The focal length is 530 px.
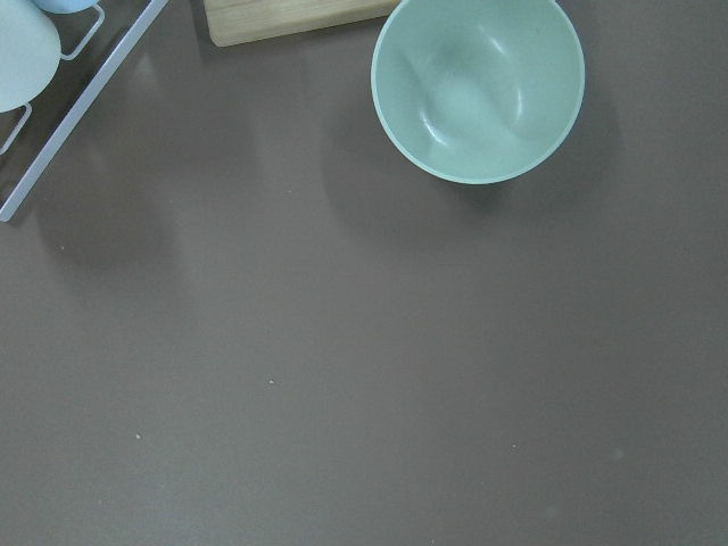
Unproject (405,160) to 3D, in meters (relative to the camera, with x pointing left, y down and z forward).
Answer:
(-0.030, -0.085, 0.392)

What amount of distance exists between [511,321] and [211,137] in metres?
0.261

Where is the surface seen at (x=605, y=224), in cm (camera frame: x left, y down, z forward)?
(-17.8, -3.8, 39.0)

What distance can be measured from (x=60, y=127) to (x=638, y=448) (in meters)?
0.488

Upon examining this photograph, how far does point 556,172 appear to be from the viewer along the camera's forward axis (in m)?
0.390

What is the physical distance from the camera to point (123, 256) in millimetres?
395

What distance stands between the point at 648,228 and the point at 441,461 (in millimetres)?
231

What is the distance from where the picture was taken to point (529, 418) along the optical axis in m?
0.395

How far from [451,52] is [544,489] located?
331 mm

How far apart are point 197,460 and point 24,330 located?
0.535 feet

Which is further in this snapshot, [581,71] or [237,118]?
[237,118]

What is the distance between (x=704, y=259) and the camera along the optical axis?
0.389 meters

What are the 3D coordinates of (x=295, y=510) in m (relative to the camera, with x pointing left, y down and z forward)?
(0.052, 0.177, 0.400)

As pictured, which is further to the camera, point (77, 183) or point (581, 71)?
point (77, 183)

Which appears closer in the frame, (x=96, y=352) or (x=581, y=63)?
(x=581, y=63)

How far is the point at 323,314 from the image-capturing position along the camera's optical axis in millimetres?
394

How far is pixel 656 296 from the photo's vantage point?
1.281 feet

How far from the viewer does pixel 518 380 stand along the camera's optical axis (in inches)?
15.50

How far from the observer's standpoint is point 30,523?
15.89 inches

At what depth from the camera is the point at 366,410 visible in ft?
1.300

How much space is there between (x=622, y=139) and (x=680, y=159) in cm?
4.5
